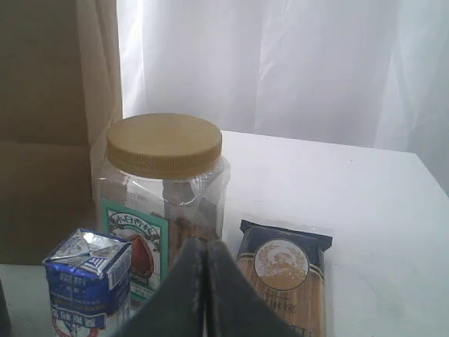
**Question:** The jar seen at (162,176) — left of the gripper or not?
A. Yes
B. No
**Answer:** A. Yes

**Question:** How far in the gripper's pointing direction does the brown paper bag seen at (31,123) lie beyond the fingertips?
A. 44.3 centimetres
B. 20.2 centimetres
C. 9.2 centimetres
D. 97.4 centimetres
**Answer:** B. 20.2 centimetres

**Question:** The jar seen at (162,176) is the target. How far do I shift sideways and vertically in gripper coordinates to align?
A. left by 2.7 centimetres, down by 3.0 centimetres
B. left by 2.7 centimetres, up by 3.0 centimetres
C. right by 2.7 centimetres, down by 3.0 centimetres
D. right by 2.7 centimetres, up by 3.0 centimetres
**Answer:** A. left by 2.7 centimetres, down by 3.0 centimetres

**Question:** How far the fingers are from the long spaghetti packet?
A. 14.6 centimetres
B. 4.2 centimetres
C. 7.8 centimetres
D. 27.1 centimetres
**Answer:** D. 27.1 centimetres

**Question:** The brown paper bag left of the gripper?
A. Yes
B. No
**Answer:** A. Yes

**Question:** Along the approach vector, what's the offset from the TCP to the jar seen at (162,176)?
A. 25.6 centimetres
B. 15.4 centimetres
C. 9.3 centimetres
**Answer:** B. 15.4 centimetres

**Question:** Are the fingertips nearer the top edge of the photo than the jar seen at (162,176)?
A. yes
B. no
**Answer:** B. no

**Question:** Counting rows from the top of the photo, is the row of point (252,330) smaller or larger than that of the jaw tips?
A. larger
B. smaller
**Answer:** A. larger

